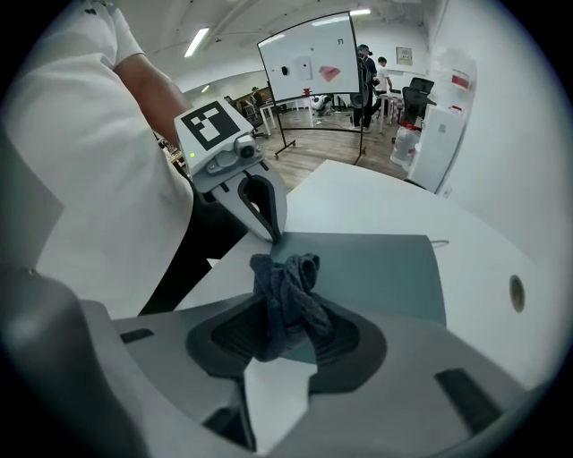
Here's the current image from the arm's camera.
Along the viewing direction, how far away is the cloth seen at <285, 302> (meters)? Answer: About 0.086 m.
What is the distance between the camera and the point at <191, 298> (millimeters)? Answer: 171 mm, roughly.
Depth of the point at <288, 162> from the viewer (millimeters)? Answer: I'd estimate 1867 mm.
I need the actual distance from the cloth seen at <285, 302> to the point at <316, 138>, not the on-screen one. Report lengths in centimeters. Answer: 277.9 cm
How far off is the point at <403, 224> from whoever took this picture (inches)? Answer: Its depth is about 6.5 in.
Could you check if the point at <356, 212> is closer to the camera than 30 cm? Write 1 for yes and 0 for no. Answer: 1
